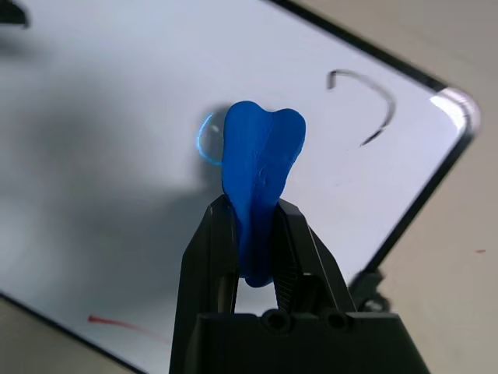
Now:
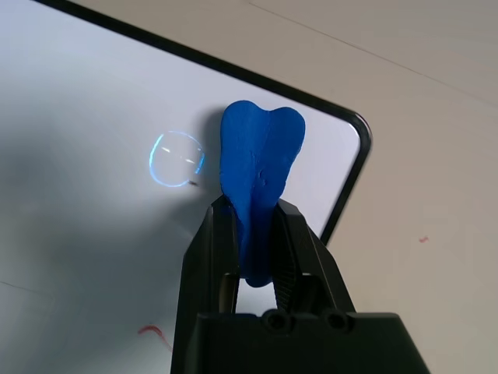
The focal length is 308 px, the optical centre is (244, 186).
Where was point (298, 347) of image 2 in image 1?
on the gripper
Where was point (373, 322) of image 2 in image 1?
on the gripper
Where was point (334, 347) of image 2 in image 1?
on the gripper
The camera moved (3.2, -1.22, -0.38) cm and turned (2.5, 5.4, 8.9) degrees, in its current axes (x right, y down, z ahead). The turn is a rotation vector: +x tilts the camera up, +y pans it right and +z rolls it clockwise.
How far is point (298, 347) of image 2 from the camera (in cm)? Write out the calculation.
In image 1: it moves with the camera, so can't triangulate
Estimated depth ≈ 6.0 cm
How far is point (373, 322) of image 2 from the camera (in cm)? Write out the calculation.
In image 1: it moves with the camera, so can't triangulate
Estimated depth ≈ 6.5 cm
